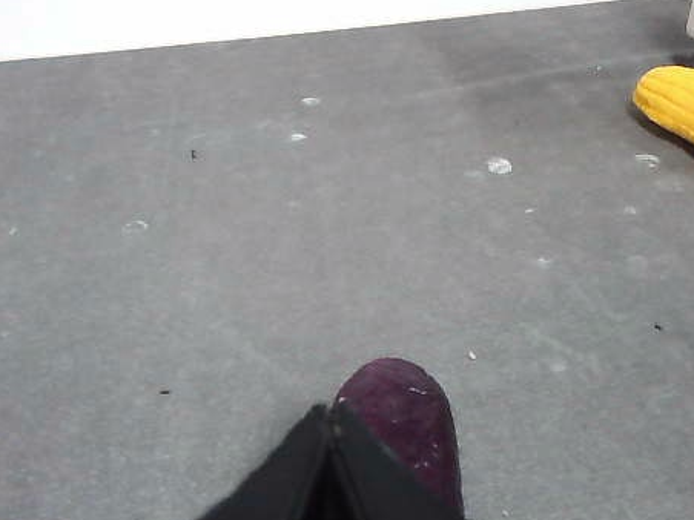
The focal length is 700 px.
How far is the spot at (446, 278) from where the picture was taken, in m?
0.355 m

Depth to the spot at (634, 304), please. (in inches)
13.0 in

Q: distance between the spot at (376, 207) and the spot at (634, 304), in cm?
15.5 cm

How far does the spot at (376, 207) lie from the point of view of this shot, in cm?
41.7 cm

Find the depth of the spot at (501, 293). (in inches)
13.4 in

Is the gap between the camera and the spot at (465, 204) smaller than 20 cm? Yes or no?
No

